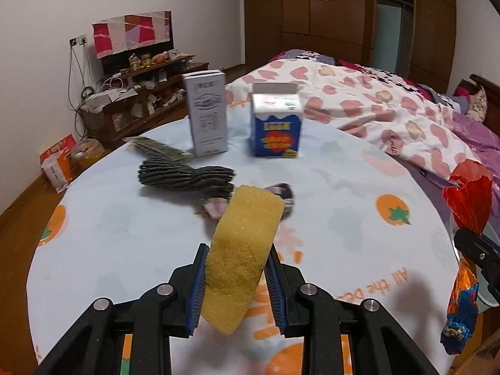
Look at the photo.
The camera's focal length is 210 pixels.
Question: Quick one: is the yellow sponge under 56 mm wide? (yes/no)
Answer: Yes.

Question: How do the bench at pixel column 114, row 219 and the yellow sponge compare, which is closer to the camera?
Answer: The yellow sponge.

